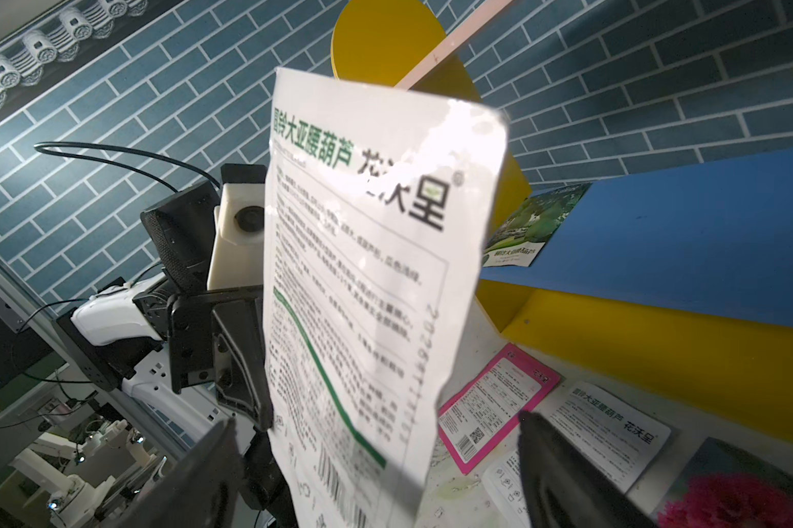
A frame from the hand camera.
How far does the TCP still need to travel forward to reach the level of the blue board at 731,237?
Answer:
The blue board at 731,237 is 0.20 m ahead.
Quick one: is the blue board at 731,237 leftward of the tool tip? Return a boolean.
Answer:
False
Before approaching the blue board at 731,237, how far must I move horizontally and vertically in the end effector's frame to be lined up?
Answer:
The gripper should go 0.31 m to the right and 0.05 m down.
